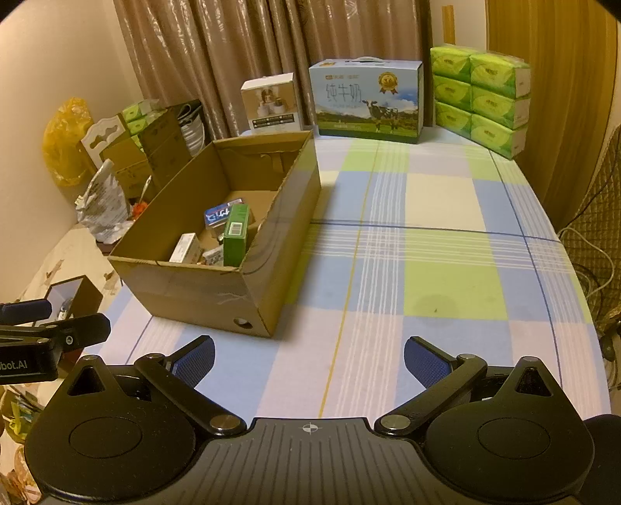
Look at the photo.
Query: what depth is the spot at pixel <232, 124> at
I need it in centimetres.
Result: 162.9 cm
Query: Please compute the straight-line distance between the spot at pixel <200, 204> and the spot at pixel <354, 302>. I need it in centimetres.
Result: 34.3 cm
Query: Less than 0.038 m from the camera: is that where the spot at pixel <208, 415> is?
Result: no
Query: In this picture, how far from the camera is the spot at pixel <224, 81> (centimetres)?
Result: 140.6 cm
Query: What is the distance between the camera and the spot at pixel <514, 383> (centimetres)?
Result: 6.2 cm
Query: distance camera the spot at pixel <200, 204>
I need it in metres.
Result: 0.516 m
